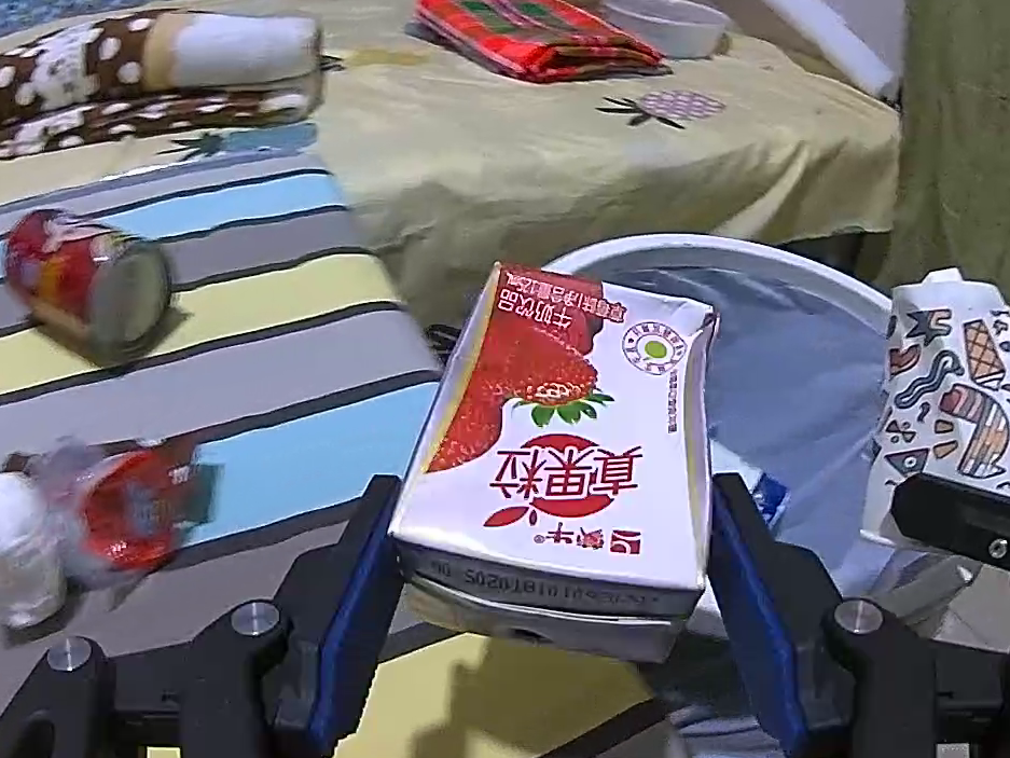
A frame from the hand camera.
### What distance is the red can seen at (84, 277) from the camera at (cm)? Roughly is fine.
Roughly 21 cm from the viewpoint.

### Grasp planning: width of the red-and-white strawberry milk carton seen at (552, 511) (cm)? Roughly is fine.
Around 5 cm across.

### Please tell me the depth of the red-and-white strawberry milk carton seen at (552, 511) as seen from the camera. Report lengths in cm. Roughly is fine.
Somewhere near 10 cm.

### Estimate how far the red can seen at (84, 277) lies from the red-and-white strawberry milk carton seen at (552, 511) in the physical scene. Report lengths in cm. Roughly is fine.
That's roughly 22 cm.

